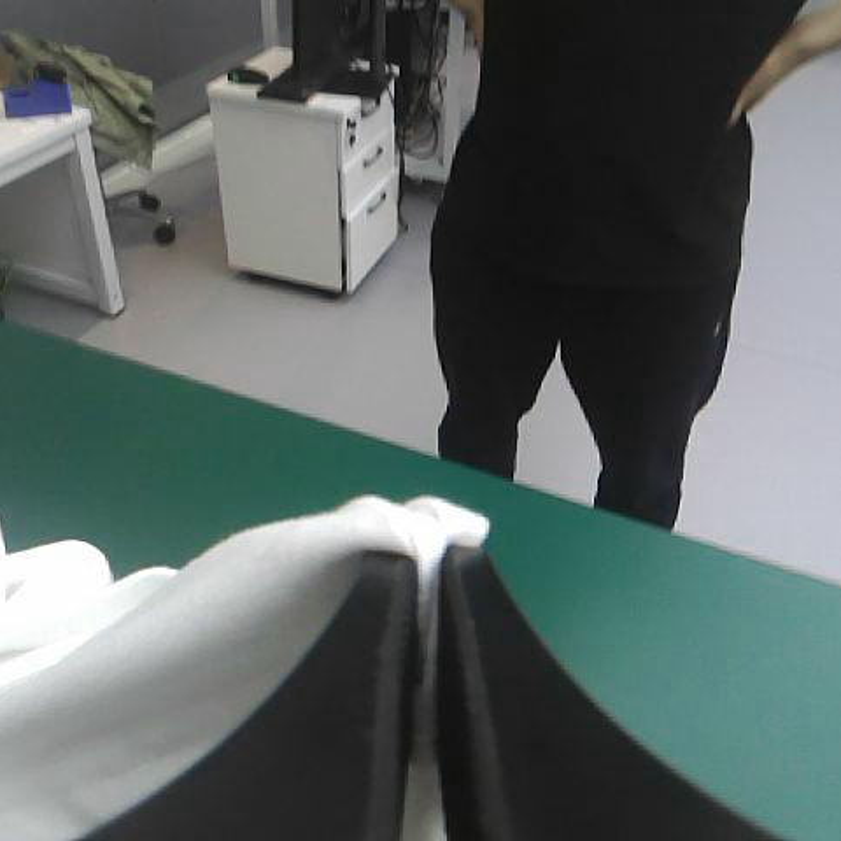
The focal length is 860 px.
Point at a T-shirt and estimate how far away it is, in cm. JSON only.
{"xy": [603, 167], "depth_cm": 100.5}
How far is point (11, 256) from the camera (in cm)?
263.6
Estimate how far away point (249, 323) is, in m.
2.555
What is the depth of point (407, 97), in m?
3.153
